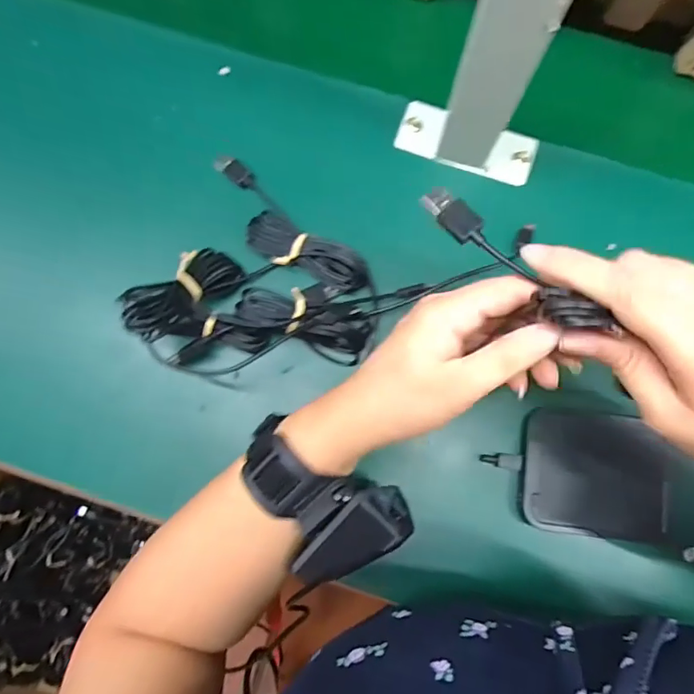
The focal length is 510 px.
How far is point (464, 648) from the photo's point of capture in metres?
0.220

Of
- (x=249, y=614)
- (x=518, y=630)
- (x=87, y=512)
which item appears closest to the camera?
(x=518, y=630)

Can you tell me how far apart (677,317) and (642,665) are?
0.437 feet

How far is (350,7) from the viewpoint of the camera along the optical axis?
1.409 ft

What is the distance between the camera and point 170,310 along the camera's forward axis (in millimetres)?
330

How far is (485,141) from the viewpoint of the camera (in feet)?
1.123

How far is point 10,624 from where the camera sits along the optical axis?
0.689 metres

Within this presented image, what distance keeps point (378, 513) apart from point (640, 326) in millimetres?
145

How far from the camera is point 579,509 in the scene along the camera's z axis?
13.81 inches

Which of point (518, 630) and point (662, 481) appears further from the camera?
point (662, 481)

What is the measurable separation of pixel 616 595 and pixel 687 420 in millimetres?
210

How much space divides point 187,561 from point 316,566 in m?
0.072

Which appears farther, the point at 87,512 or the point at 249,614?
the point at 87,512

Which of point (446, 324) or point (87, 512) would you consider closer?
point (446, 324)

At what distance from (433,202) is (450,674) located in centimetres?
20.5

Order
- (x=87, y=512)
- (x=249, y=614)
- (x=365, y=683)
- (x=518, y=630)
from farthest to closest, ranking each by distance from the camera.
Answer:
1. (x=87, y=512)
2. (x=249, y=614)
3. (x=518, y=630)
4. (x=365, y=683)

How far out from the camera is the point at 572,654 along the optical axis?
0.215 m

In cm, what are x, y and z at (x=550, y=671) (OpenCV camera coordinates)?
(8.4, 13.4, 21.1)

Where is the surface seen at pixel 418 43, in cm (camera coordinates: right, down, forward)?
(6.1, -25.8, 42.9)

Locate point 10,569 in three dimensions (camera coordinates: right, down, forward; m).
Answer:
(-0.471, 0.312, 0.715)

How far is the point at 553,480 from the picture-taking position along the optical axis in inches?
14.02

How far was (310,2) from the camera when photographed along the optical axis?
43.3cm

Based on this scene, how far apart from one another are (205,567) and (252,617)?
5.3cm
